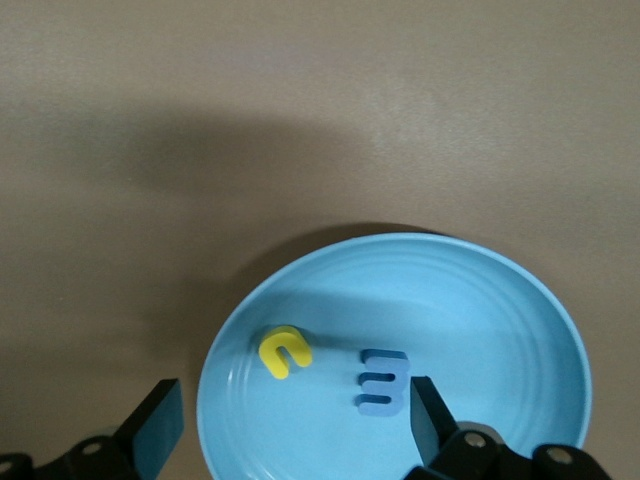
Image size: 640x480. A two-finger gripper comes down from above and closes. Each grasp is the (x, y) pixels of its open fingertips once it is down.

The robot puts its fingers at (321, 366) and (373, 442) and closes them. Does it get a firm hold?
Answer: No

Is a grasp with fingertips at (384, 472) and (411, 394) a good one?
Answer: No

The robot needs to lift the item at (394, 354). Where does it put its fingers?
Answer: [[377, 321], [386, 430]]

